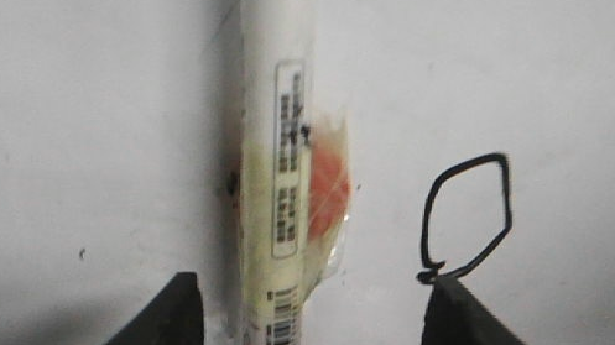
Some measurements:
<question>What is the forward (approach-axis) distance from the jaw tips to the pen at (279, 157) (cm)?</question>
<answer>About 2.4 centimetres</answer>
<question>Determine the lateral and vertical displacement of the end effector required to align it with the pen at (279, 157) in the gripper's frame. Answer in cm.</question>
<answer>Left: 0.8 centimetres and up: 2.3 centimetres</answer>
